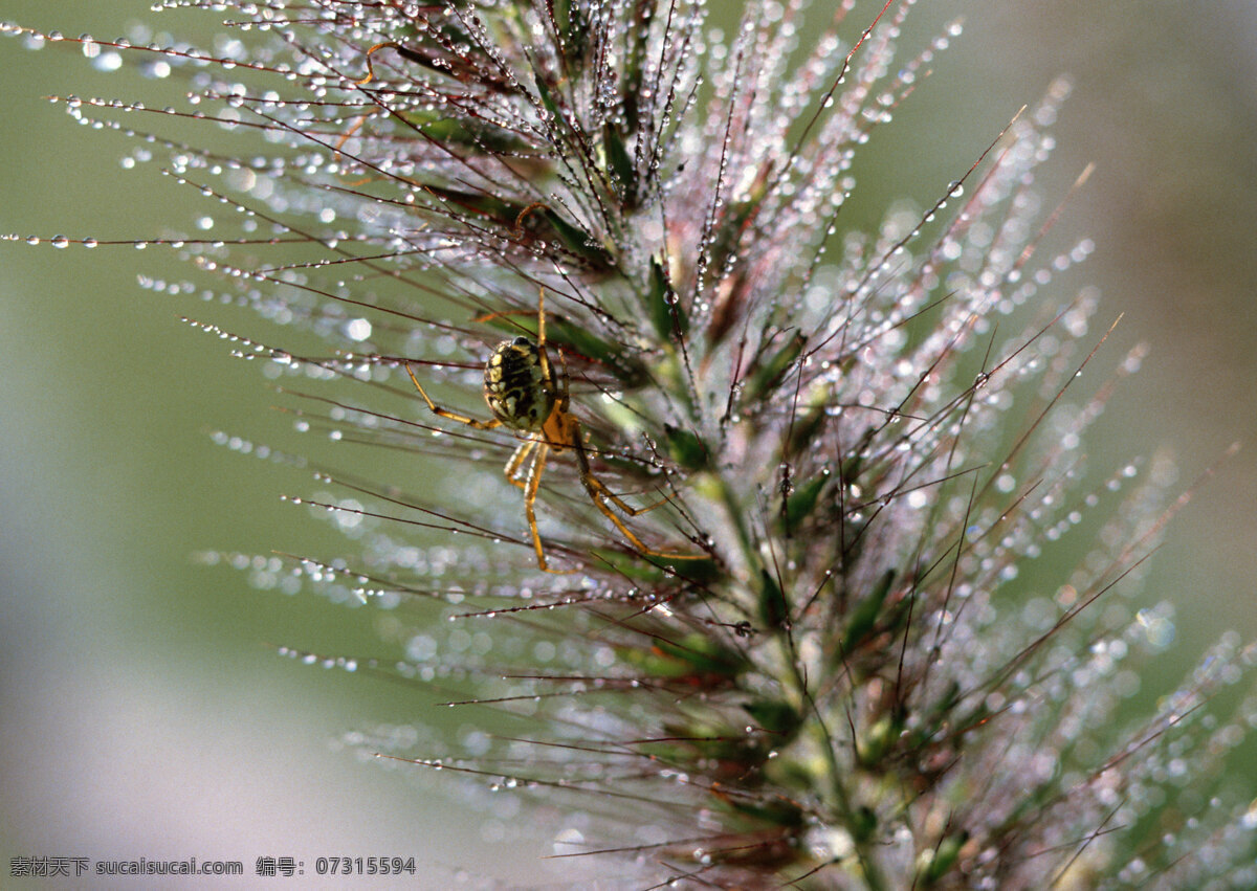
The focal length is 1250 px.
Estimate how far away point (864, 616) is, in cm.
6.1
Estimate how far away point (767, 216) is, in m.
0.06
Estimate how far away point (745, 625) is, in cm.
5.8
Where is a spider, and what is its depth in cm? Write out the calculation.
Position in the image: (542, 427)
Endpoints: (491, 355), (662, 558)
Size in pixels = √((662 − 491)² + (558 − 355)²) = 265 px
Real size ≈ 1.2 cm
Distance from the camera = focal length × real size / size in pixels = 1250 × 1.2 / 265 = 5.7 cm
